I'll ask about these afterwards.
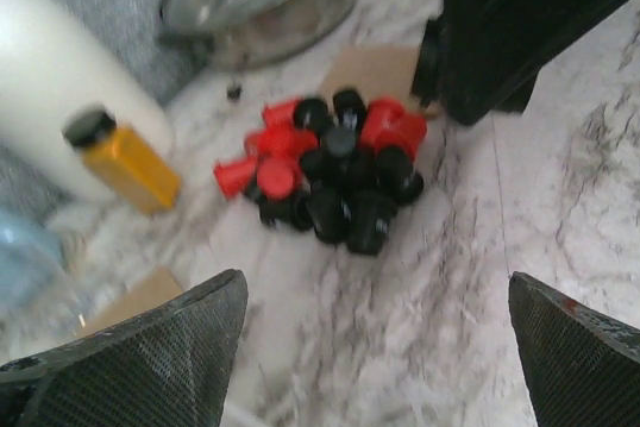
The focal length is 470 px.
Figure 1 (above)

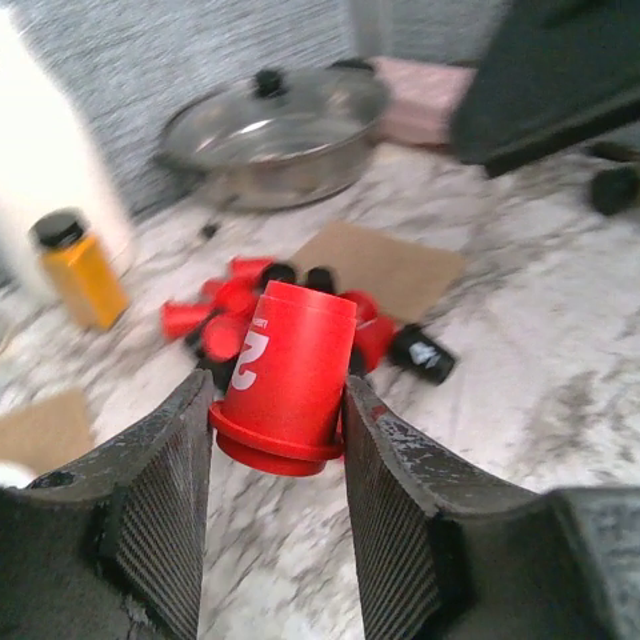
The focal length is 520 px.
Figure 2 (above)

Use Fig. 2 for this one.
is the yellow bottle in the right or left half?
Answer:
Left.
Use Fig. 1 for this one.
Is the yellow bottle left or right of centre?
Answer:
Left.
